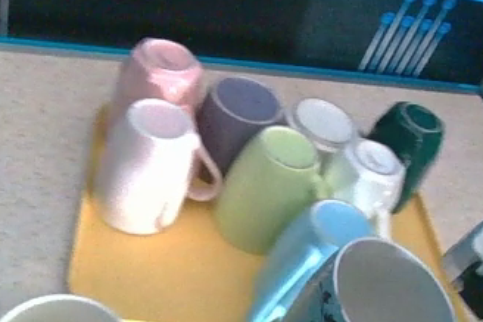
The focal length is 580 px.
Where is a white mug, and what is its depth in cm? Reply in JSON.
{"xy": [155, 150], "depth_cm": 45.5}
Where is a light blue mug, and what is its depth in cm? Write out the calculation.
Pixel: (329, 224)
Edges: (253, 300), (353, 207)
Span in the image = √((353 − 253)² + (300 − 207)²) = 137 px
True span ≈ 11.2 cm
Depth = focal length × true span / span in the image = 580 × 11.2 / 137 = 47.4 cm
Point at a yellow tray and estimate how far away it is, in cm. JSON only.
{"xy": [181, 278], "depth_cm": 49.7}
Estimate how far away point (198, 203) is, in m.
0.563
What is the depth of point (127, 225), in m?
0.500
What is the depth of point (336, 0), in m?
0.774
